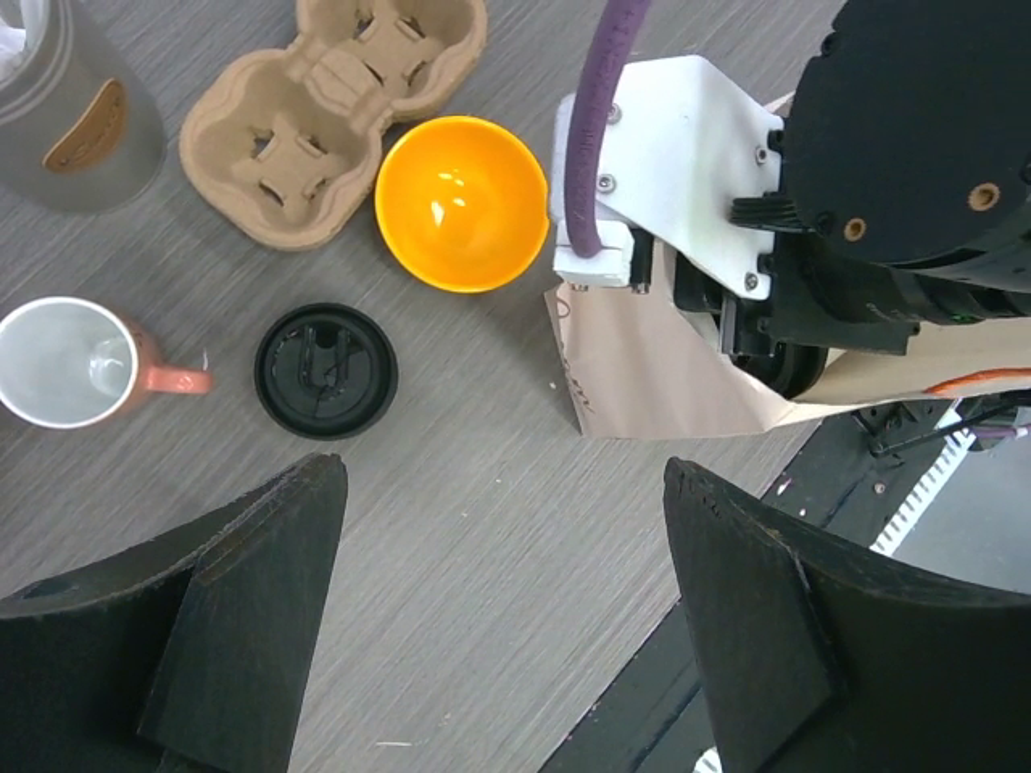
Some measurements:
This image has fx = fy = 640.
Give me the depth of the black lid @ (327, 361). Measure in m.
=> Approximately 0.400 m
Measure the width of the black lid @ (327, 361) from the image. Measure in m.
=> Approximately 0.088 m
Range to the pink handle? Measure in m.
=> Approximately 0.350 m
